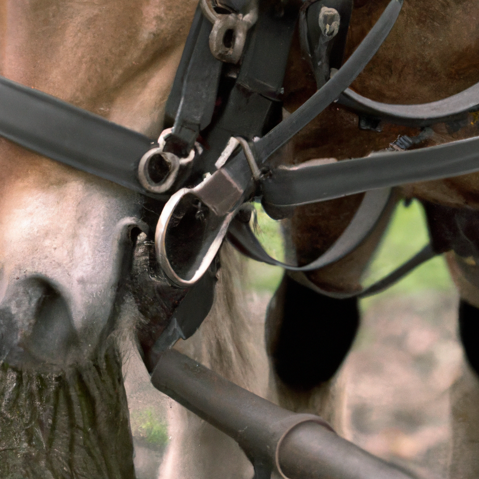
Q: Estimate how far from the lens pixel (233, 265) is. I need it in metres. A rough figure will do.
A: Approximately 0.72m.
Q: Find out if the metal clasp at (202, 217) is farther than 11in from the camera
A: yes
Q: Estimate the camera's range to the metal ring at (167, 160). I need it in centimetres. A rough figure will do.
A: It's about 54cm away.
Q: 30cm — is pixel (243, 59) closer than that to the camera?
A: no
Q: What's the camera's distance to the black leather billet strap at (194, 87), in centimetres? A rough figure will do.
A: Approximately 54cm.
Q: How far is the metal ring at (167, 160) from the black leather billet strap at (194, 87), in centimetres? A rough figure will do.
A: Just about 5cm.
